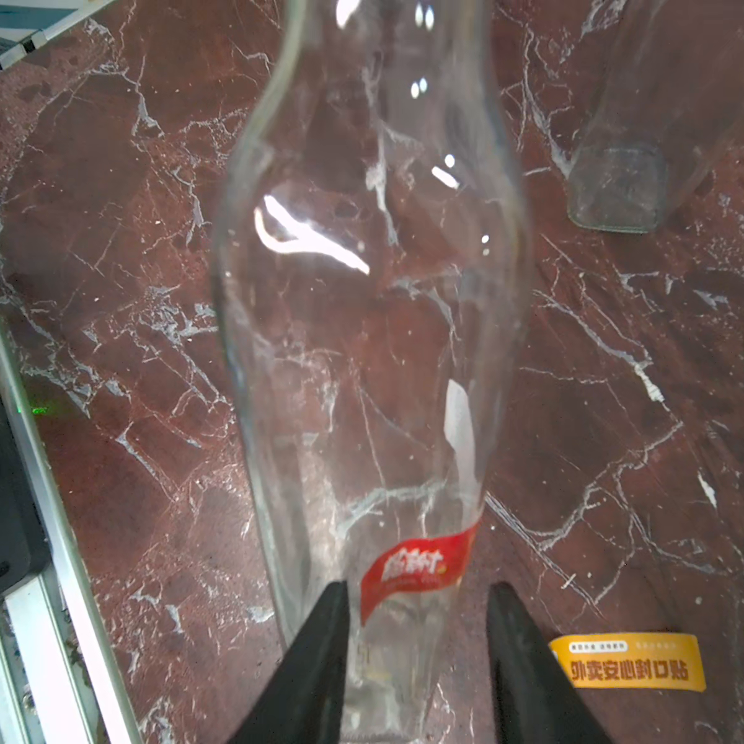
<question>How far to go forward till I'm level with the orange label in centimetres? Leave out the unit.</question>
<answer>5.4</answer>
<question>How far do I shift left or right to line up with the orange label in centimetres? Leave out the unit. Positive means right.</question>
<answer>+9.8</answer>
